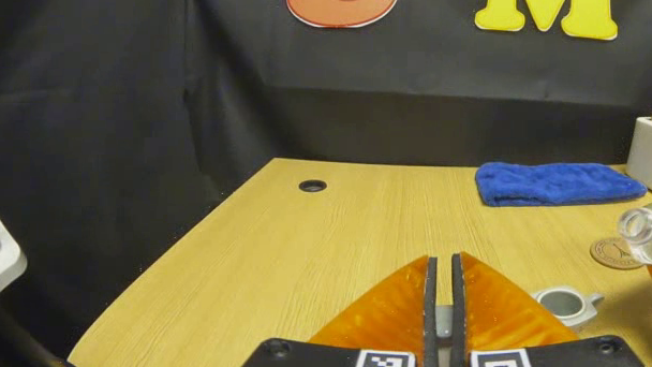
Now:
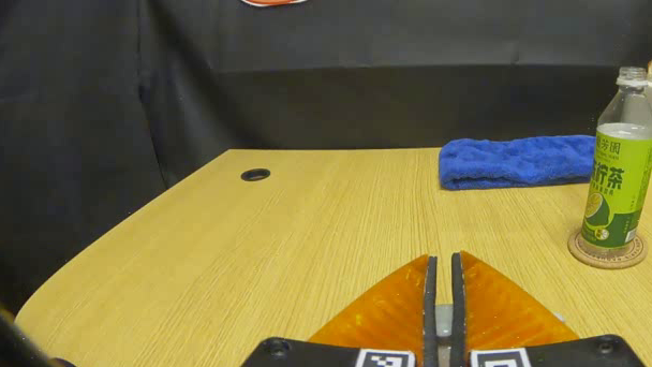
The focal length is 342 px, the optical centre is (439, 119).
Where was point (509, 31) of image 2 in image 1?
[542, 70]
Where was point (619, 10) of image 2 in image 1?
[635, 56]
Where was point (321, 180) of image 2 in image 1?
[376, 194]
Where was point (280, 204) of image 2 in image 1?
[347, 215]
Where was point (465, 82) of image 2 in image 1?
[501, 112]
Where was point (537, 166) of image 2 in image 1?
[561, 189]
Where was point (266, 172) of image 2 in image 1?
[322, 183]
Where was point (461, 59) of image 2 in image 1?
[499, 92]
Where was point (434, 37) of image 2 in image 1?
[477, 71]
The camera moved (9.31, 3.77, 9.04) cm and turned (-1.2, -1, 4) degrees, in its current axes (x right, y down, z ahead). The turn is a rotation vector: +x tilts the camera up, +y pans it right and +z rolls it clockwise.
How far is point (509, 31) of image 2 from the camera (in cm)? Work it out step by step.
Same point in image 1: (542, 70)
Lens distortion: too large to triangulate
Depth by eye ≈ 62.1 cm
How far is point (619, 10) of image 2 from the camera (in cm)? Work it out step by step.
Same point in image 1: (635, 56)
Lens distortion: too large to triangulate
Depth by eye ≈ 60.2 cm
